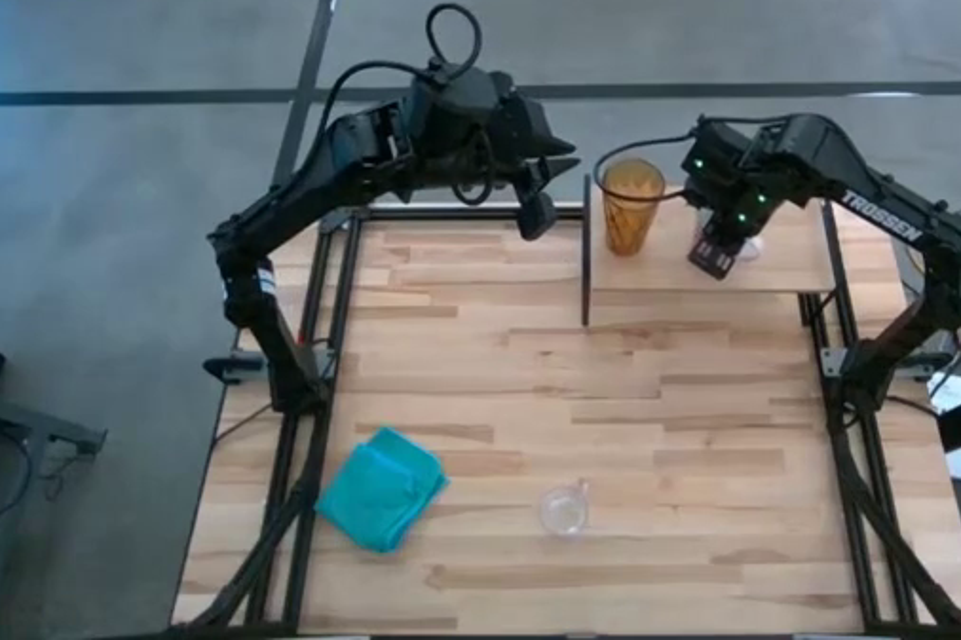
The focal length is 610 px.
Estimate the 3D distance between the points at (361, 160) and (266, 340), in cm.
36.4
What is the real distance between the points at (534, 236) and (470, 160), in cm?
10.4
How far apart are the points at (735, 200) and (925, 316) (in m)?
0.26
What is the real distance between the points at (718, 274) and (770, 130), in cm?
19.1
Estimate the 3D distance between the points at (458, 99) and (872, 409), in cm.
78.4
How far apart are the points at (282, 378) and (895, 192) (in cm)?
83.2
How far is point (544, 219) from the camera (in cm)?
62.3
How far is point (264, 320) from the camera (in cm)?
70.0
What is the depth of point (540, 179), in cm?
64.8
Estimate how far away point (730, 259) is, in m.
0.79
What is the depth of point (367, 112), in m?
0.57
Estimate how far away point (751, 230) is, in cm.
79.4
